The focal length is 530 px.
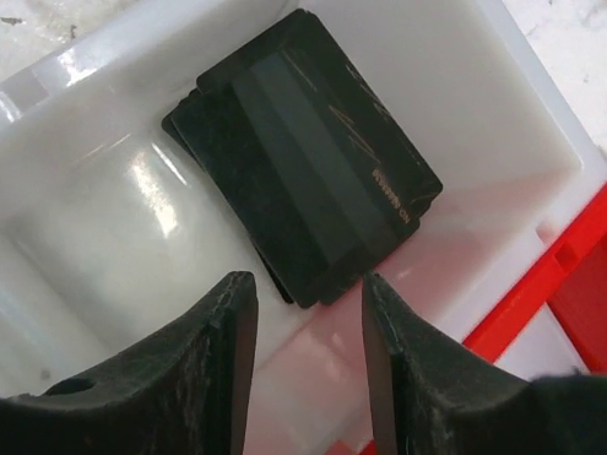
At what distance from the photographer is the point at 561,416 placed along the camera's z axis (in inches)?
1.25

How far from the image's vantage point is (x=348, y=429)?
0.135 metres

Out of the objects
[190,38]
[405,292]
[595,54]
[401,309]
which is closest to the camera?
[401,309]

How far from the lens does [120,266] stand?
0.635 ft

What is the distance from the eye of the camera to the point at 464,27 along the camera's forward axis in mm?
162

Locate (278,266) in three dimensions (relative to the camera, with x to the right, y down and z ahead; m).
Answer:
(-0.009, 0.014, 0.198)

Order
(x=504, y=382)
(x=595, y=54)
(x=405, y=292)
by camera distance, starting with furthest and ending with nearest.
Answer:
(x=595, y=54)
(x=405, y=292)
(x=504, y=382)

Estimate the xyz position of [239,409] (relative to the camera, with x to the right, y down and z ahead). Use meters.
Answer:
(-0.014, 0.041, 0.122)

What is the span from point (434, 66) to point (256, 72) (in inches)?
2.54

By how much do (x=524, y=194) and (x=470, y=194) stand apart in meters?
0.036

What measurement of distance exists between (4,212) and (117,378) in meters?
0.130

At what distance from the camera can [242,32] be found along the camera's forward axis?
176 millimetres

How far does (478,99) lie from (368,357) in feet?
0.328

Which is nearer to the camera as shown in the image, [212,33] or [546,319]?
[212,33]

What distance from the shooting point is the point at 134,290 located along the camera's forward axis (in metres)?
0.194

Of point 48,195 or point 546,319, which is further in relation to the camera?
point 546,319

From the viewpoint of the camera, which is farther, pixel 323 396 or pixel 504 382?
pixel 323 396

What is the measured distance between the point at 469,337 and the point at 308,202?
0.079m

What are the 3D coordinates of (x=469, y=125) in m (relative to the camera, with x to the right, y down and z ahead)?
(0.060, -0.037, 0.190)

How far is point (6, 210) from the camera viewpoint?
0.594 ft

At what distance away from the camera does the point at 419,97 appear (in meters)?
0.200

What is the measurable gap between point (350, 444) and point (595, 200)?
10.7cm

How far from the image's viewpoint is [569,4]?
0.880 ft
